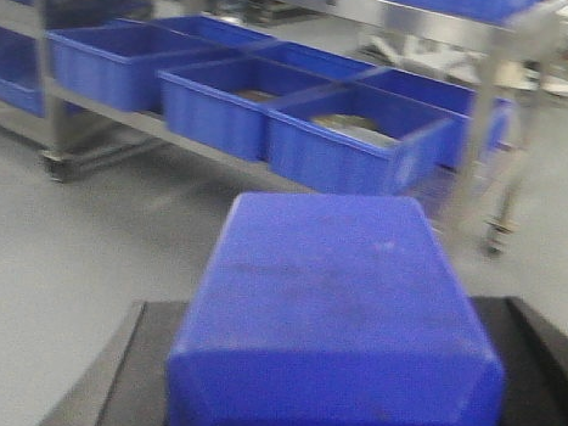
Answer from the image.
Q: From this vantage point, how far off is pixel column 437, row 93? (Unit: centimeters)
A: About 174 centimeters from the camera.
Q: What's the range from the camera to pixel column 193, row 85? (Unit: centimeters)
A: Roughly 162 centimeters from the viewpoint.
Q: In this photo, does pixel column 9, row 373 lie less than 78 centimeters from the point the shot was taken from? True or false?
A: False.
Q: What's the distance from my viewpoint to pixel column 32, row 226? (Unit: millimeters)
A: Roughly 2021 millimeters.
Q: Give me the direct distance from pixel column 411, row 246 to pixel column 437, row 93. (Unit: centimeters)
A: Roughly 173 centimeters.
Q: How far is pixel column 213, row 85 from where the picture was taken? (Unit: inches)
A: Depth: 72 inches.
